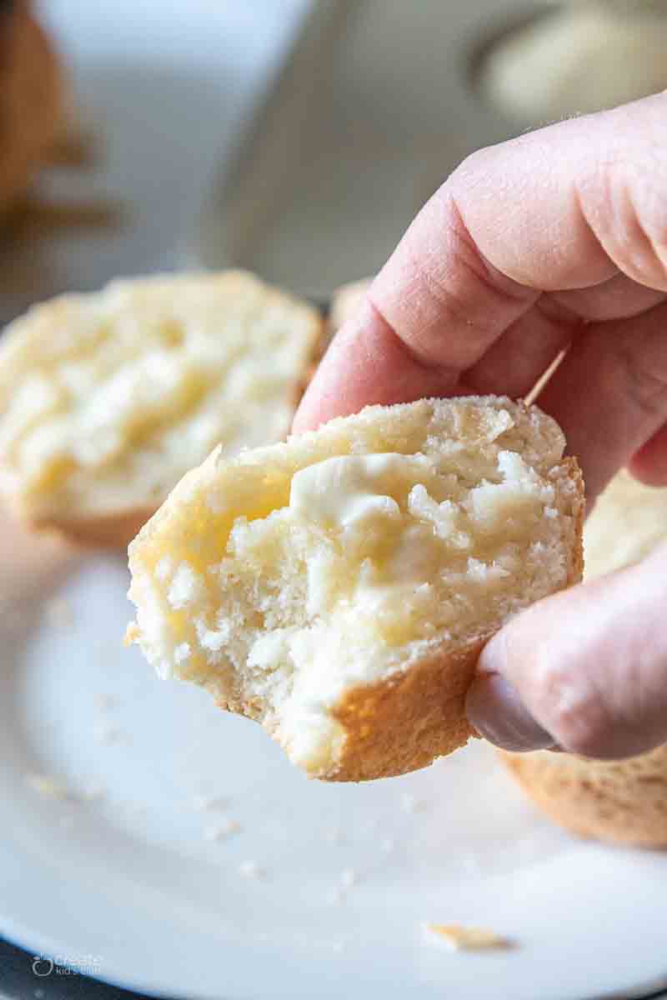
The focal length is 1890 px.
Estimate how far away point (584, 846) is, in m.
0.278
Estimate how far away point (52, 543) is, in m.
0.340
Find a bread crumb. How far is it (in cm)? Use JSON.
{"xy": [466, 937], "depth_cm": 26.0}
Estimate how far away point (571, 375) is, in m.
0.265
